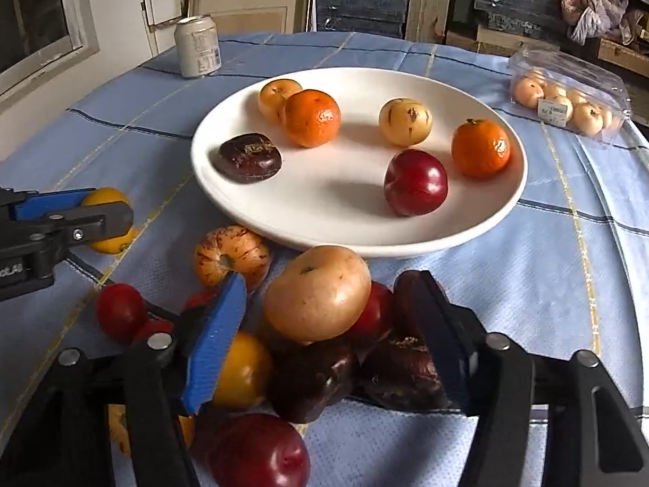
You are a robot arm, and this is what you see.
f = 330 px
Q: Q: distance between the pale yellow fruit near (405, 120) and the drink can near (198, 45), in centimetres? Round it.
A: Roughly 34 centimeters
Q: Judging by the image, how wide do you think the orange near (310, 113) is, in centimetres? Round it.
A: Roughly 5 centimeters
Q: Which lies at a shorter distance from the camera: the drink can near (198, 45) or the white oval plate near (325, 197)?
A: The white oval plate
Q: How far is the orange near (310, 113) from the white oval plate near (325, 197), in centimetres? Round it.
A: Roughly 7 centimeters
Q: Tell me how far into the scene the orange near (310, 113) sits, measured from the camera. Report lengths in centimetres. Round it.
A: Roughly 24 centimeters
